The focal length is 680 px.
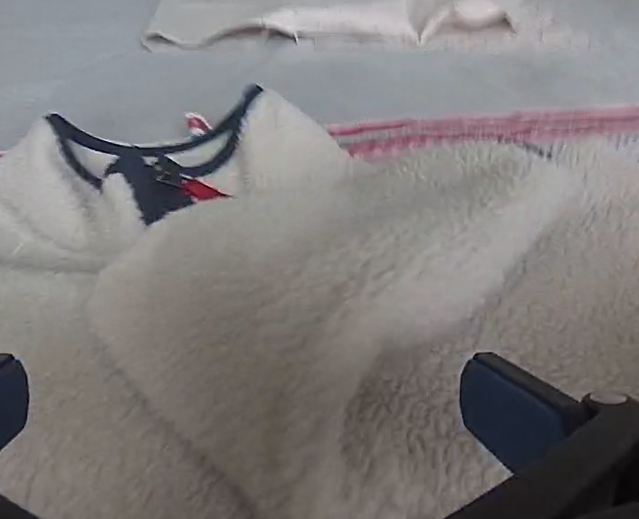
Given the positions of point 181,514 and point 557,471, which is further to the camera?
point 181,514

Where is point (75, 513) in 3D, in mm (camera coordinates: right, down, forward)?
(-77, 85, 200)

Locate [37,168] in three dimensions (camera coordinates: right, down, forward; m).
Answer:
(-0.155, -0.049, 0.346)

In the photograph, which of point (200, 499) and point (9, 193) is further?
point (9, 193)

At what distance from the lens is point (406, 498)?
0.205 metres

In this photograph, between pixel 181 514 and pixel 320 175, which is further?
pixel 320 175

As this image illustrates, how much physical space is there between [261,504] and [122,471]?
0.162ft

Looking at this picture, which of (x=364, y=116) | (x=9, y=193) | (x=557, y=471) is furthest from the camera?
(x=364, y=116)

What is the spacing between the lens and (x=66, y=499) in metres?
0.204

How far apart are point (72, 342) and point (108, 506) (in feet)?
0.262

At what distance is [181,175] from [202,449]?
187 mm

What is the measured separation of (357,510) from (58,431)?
11.0cm

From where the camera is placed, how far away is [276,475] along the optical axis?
0.208 m

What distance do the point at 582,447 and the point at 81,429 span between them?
18.9 centimetres

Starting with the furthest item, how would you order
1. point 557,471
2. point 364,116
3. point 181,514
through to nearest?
1. point 364,116
2. point 181,514
3. point 557,471

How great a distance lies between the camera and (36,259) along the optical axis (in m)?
0.313

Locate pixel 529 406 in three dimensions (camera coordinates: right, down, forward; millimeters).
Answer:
(38, 26, 113)

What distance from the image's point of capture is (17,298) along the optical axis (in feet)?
0.901

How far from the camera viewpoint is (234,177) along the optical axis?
37.1 cm

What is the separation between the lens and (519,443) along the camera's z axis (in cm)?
11.6

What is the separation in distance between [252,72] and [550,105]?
27.8cm

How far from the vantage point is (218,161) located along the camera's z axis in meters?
0.380

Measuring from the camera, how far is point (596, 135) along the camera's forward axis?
0.529 meters
